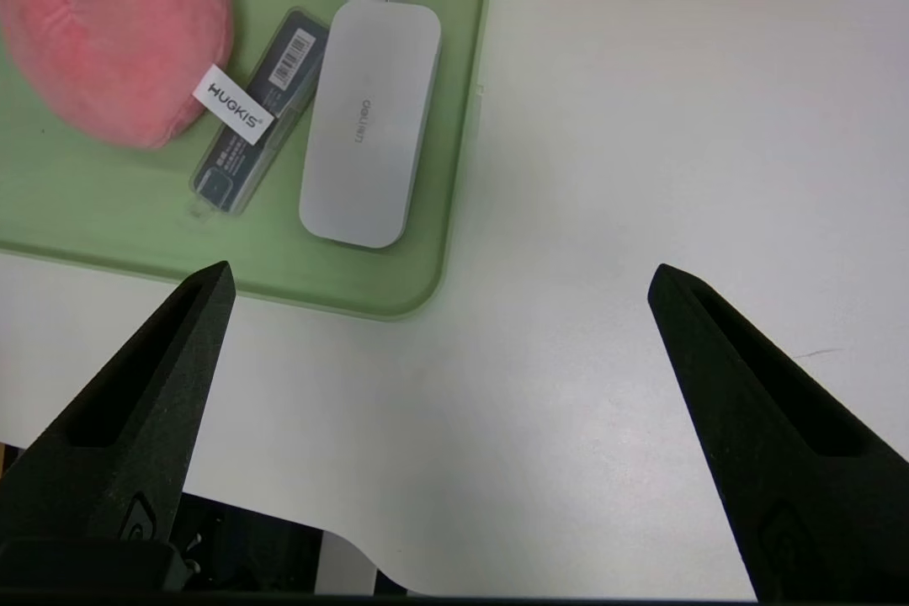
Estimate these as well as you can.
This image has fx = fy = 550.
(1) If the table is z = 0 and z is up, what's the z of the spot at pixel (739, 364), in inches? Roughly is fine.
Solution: About 9 inches.
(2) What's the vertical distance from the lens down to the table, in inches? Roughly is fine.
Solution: About 13 inches.
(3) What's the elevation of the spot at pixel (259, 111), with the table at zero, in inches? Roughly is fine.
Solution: About 1 inch.
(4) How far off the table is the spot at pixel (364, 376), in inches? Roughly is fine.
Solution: About 0 inches.
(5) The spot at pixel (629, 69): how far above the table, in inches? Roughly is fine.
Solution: About 0 inches.
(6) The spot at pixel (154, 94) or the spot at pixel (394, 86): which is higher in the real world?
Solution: The spot at pixel (154, 94).
